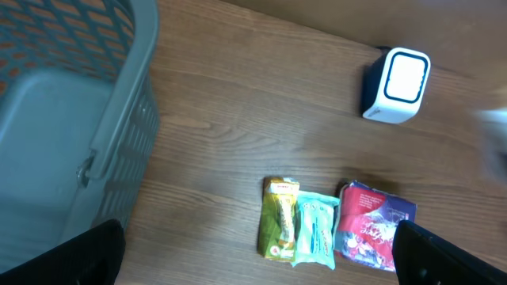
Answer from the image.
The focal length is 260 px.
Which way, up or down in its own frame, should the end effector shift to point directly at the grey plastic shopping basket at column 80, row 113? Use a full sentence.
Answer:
In the gripper's frame, pointing straight at the grey plastic shopping basket at column 80, row 113 requires the gripper to move down.
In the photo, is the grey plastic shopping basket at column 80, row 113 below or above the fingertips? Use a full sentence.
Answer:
The grey plastic shopping basket at column 80, row 113 appears above the fingertips in the photo.
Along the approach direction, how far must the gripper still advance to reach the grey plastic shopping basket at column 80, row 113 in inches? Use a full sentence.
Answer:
The approach-axis offset between the TCP and the grey plastic shopping basket is 13.0 inches.
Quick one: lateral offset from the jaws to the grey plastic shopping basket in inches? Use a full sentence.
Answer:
Measured sideways from the fingers, the position of the grey plastic shopping basket is 11.4 inches left.
